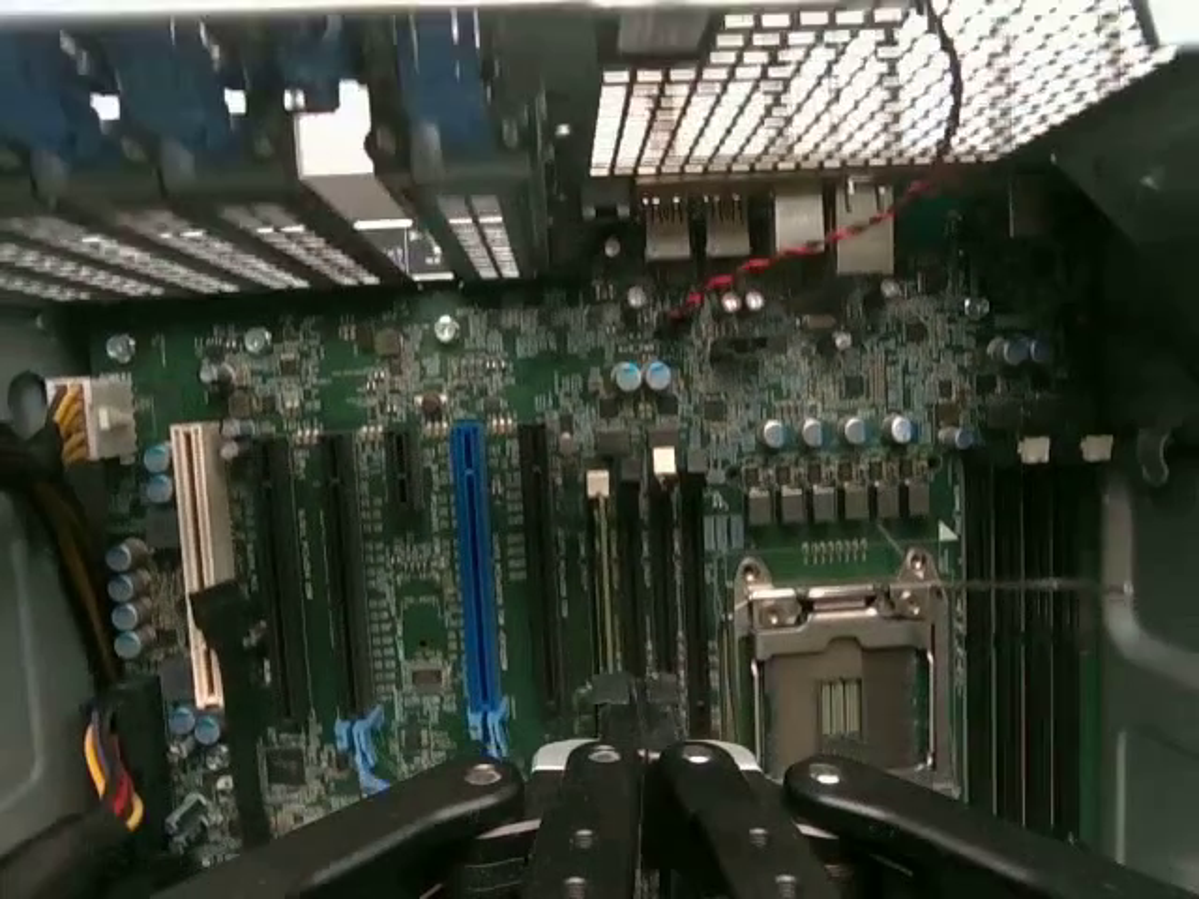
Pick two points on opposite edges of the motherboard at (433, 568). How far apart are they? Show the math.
Real size ~ 27.1 cm
Opposite edges: (109, 589), (961, 534)
Size in the image = sqrt((961 - 109)**2 + (589 - 534)**2) = 854 px
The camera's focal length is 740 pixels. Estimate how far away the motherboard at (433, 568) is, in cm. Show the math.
Depth = focal length * real size / size in the image = 740 * 27.1 / 854 = 23.5 cm
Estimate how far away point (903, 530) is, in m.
0.242
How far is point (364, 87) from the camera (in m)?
0.113
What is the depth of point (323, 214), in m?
0.144
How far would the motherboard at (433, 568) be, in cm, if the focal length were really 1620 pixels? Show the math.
Depth = focal length * real size / size in the image = 1620 * 27.1 / 854 = 51.4 cm
